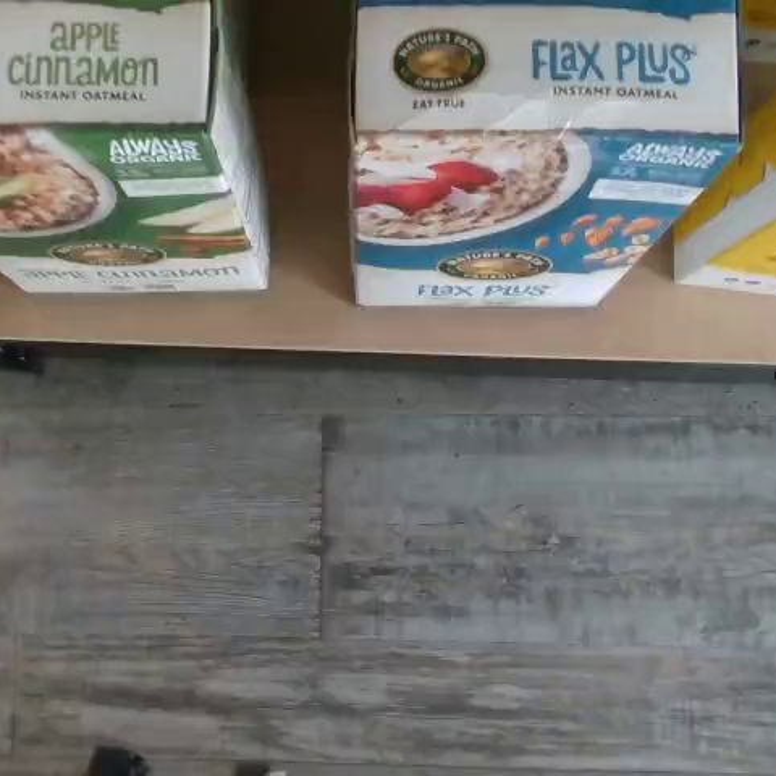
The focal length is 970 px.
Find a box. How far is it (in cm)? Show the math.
Position in the image: (537, 138)
Opposite edges: (354, 153), (734, 153)
Apparent size = 734 - 354 = 380 px
True size ≈ 12.1 cm
Depth = focal length * true size / apparent size = 970 * 12.1 / 380 = 30.9 cm
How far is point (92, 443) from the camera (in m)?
0.59
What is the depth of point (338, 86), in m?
0.52
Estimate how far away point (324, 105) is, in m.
0.52
